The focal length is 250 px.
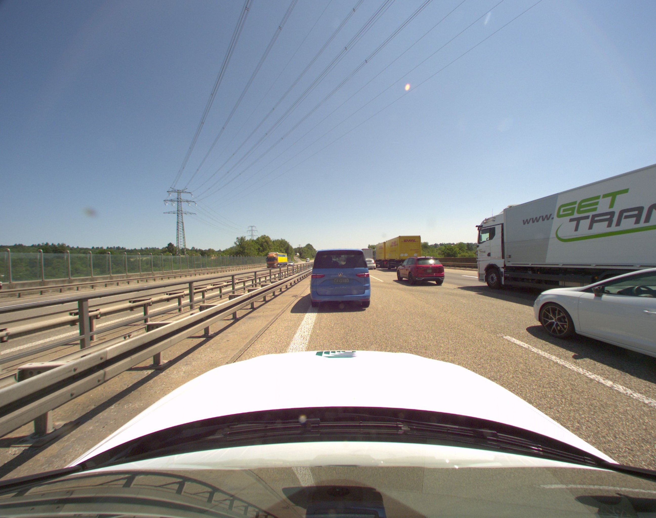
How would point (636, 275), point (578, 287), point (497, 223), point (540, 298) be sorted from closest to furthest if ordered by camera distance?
1. point (636, 275)
2. point (578, 287)
3. point (540, 298)
4. point (497, 223)

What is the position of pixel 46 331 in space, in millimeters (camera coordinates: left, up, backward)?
(4952, -1259, -4247)

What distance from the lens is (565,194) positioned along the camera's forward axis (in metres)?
8.02

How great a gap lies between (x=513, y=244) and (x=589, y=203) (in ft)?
10.5

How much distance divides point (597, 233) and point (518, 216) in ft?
10.0

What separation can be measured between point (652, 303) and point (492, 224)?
31.2 ft

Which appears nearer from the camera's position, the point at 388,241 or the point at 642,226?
the point at 642,226

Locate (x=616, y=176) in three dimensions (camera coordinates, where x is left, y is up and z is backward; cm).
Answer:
(-760, 213, -657)

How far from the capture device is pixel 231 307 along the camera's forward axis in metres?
5.05

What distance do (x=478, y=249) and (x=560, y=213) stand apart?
482 centimetres

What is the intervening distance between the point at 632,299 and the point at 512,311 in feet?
11.3

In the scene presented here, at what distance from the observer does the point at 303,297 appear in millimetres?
10027

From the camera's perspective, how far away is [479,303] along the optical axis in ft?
26.2

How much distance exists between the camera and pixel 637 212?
617cm

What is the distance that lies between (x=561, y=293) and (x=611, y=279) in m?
0.78

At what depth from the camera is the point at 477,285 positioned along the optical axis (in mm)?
13198

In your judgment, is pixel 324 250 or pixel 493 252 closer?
pixel 324 250

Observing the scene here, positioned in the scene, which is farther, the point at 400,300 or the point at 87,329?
the point at 400,300

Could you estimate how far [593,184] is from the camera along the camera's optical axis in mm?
7164

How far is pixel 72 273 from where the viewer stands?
74.2 ft

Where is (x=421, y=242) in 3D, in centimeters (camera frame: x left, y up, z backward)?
(-1016, 174, -2813)

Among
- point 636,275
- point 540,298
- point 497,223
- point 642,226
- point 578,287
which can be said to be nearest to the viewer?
point 636,275

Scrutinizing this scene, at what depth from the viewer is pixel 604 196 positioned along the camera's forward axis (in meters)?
6.90
